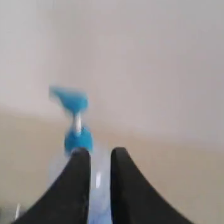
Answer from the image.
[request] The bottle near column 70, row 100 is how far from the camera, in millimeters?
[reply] Approximately 289 millimeters
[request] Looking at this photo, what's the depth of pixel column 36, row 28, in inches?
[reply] Approximately 23.0 inches
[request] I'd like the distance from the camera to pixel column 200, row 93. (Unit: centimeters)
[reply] Approximately 57.9 centimeters
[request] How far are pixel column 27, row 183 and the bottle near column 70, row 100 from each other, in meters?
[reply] Approximately 0.343 meters
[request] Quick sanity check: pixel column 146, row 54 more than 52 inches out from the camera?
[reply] No
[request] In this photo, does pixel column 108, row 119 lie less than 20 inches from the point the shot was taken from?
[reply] No
